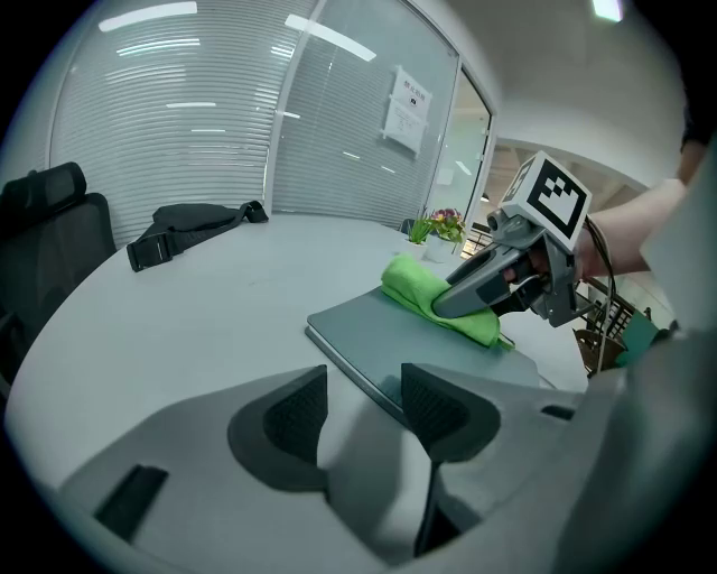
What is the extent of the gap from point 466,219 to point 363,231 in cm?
181.3

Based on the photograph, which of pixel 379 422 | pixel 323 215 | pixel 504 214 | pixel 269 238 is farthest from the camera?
pixel 323 215

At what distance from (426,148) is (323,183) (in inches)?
31.44

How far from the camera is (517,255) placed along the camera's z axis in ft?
0.371

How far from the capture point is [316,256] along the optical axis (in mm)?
313

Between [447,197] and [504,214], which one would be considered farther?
[447,197]

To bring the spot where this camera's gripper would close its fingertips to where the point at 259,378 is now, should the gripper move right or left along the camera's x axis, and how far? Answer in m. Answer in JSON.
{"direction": "left", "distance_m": 0.078}

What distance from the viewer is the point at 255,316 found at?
14.7 centimetres

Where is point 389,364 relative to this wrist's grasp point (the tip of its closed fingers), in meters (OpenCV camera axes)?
(0.013, 0.007, 0.008)

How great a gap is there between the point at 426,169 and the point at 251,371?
1401 mm

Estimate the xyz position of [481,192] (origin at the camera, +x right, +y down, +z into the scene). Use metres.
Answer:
(1.435, -1.099, 1.616)

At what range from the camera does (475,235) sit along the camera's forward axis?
92.29 inches

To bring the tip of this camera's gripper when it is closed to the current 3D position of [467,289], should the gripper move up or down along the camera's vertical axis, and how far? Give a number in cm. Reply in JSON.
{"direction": "up", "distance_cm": 4.8}

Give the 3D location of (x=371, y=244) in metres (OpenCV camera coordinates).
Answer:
(0.030, -0.109, 0.460)

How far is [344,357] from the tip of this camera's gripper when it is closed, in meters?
0.021

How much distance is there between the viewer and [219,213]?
393 millimetres

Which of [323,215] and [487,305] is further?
[323,215]

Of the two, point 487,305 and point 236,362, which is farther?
point 487,305

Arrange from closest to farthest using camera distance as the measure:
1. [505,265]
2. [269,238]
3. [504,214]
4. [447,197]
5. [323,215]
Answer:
[505,265] → [504,214] → [269,238] → [323,215] → [447,197]

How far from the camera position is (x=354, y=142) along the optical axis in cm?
69.7

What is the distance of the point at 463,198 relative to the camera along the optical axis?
1631 millimetres

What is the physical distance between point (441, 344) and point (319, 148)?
871mm

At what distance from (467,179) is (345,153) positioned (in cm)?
159.7

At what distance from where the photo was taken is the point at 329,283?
0.761ft

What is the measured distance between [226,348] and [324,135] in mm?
881

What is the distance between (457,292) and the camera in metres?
0.149

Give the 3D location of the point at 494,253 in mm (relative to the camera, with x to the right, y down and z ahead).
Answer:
(138, -31, 146)
